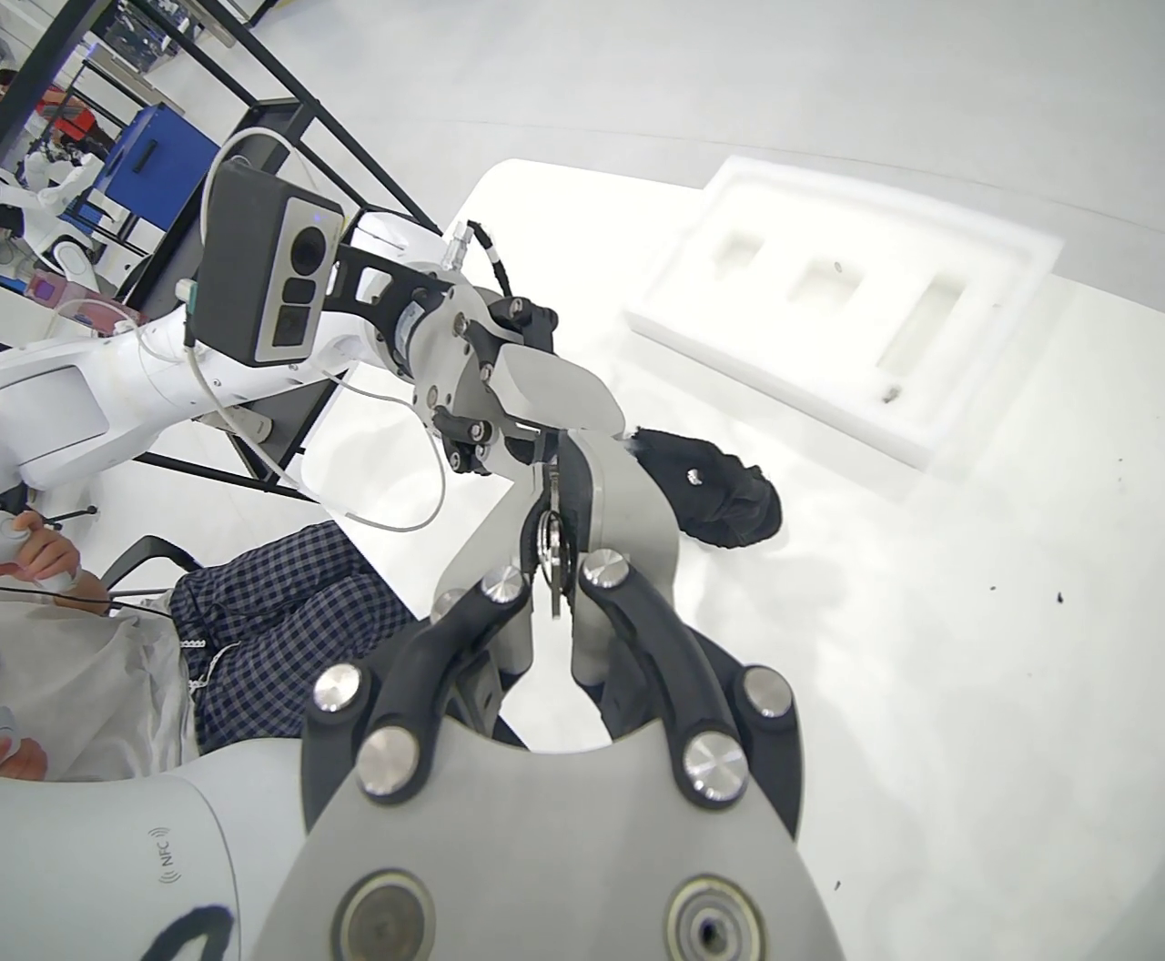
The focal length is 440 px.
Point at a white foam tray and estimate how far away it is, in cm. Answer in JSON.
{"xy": [867, 305], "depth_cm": 36.0}
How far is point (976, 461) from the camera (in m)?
0.32
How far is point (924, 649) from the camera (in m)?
0.30
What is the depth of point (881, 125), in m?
1.04
